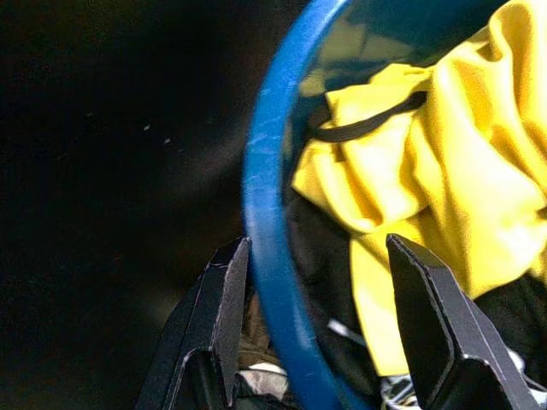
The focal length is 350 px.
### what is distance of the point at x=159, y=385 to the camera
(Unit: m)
Looks like 0.064 meters.

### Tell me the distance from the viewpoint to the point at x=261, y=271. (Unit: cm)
Roughly 11.7 centimeters from the viewpoint.

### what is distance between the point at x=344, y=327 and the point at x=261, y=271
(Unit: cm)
7.4 centimeters or so.

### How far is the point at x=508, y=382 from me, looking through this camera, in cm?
The point at x=508, y=382 sits about 6.3 centimeters away.

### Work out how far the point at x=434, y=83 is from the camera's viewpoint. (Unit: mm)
I'd estimate 159 millimeters.

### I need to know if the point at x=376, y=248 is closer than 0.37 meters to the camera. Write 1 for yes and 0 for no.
1

